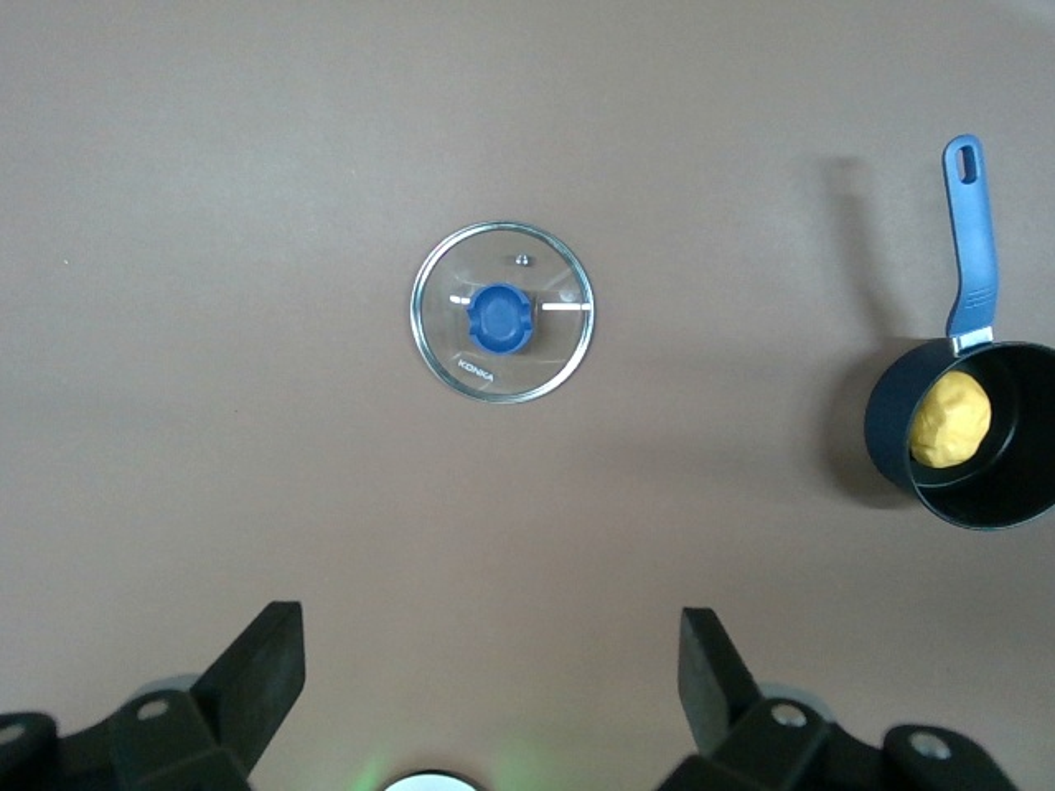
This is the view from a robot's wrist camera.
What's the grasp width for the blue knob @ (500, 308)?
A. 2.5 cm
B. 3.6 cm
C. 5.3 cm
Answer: C
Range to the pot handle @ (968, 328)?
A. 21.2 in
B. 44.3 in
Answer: A
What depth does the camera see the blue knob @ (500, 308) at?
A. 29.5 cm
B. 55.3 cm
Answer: B
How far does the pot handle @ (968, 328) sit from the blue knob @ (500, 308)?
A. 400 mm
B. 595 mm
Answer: A
